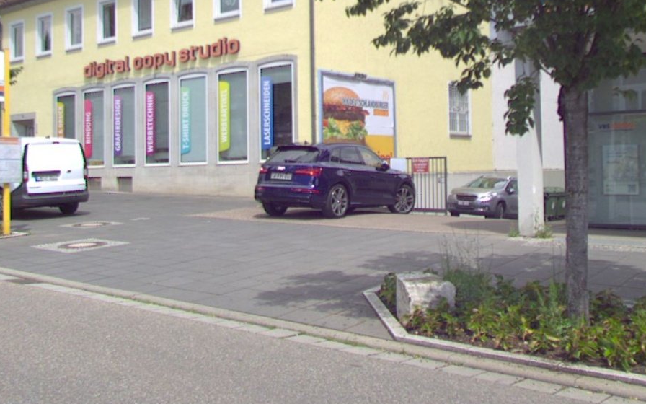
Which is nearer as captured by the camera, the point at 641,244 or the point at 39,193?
the point at 641,244

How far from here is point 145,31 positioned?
24.2 m

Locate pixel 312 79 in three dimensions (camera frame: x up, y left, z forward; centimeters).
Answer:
(327, 30, 1951)

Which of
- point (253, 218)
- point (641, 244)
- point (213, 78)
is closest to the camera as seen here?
point (641, 244)

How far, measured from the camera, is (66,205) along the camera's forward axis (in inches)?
687

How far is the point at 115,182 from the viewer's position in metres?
25.3

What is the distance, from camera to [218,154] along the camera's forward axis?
2211 cm

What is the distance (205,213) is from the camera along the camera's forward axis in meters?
16.6

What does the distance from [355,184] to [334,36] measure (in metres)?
6.22

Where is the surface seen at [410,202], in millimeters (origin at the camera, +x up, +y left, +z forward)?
(13, -2125, 17532)

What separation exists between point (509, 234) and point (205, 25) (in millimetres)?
14017

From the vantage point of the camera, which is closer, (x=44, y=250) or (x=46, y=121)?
(x=44, y=250)

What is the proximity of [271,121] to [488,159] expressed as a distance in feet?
35.1

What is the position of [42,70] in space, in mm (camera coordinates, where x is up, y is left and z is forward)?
(5025, 10975, 28092)

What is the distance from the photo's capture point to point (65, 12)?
2703 cm

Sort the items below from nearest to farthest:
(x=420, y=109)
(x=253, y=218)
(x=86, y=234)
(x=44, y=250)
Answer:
(x=44, y=250)
(x=86, y=234)
(x=253, y=218)
(x=420, y=109)

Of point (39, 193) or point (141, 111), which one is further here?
point (141, 111)

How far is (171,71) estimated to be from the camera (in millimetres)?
23257

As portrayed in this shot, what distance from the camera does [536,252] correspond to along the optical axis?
9.67m

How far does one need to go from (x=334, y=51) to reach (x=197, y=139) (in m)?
5.45

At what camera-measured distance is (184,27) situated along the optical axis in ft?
74.7

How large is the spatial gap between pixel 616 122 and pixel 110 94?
78.5ft

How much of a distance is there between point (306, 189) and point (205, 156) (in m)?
8.48
